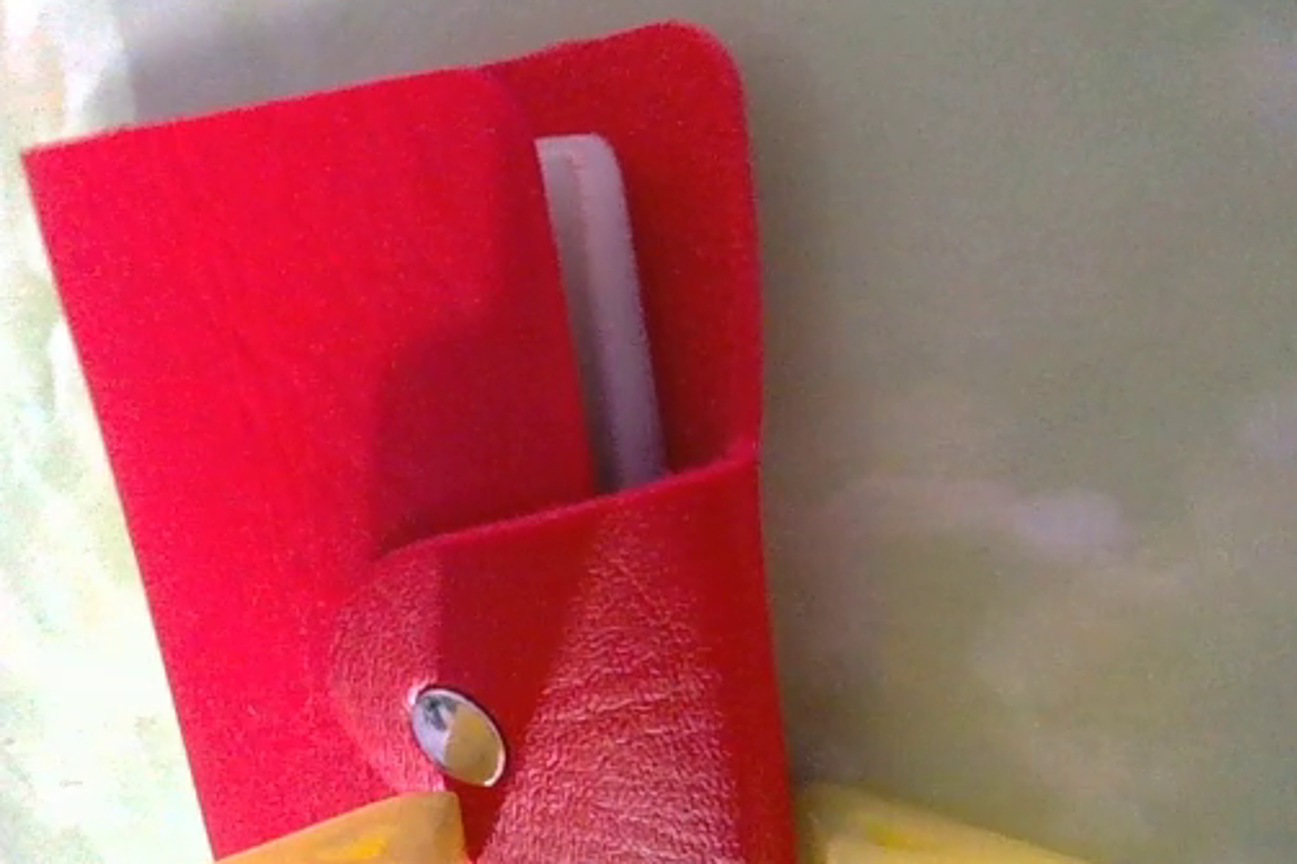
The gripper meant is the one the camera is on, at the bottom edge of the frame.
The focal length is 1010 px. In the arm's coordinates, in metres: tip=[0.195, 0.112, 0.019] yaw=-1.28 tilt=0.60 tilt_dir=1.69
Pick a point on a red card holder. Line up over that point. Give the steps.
Red card holder: pixel (315, 292)
Going straight down, the gripper lands at: (624, 836)
Gap right in the image ~ -0.027 m
Gap up in the image ~ 0.049 m
Image right, in the arm's axes = (cos(yaw), sin(yaw)) = (cos(-1.28), sin(-1.28)) = (0.287, -0.958)
Image up, in the arm's axes = (-sin(yaw), cos(yaw)) = (0.958, 0.287)
Move = gap right * image right + gap up * image up = -0.027 * (0.287, -0.958) + 0.049 * (0.958, 0.287) = (0.039, 0.040) m
Target = tip + move = (0.195, 0.112) + (0.039, 0.040) = (0.234, 0.152) m
Length of the move = sqrt(0.039**2 + 0.040**2) = 0.056 m
Lined up before the move (within 0.02 m)? 0.056 >= 0.02, so no
